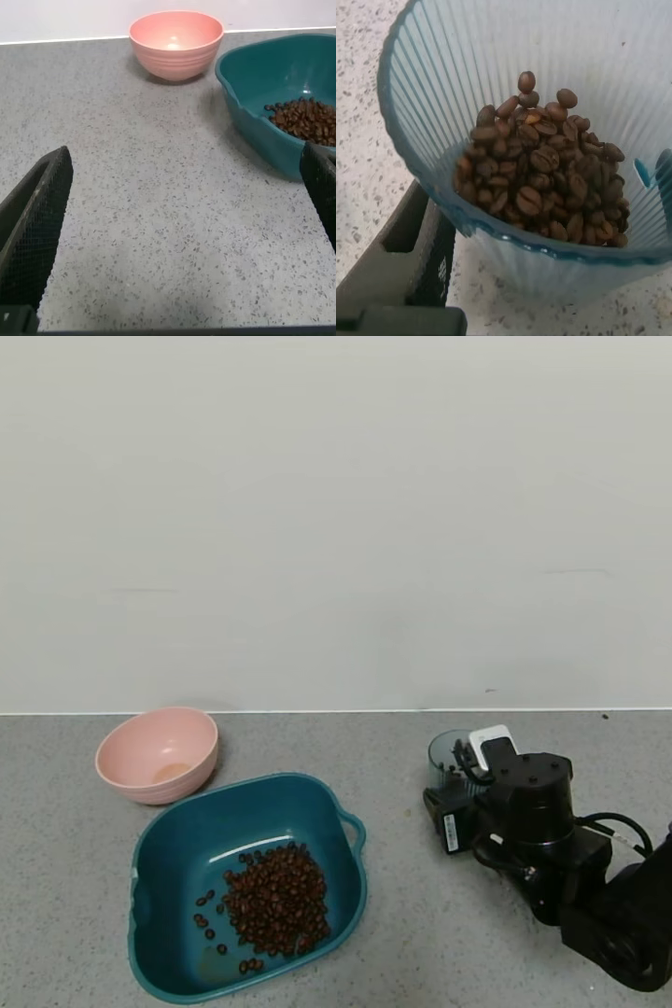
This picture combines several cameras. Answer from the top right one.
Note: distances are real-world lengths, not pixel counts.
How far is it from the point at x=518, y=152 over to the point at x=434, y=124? 31 mm
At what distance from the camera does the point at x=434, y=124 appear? 104 mm
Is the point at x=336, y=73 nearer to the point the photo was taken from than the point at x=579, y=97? nope
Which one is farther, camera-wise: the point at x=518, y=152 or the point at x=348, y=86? the point at x=348, y=86
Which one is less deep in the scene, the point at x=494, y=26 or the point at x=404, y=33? the point at x=404, y=33
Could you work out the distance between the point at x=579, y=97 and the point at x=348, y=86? 145 mm
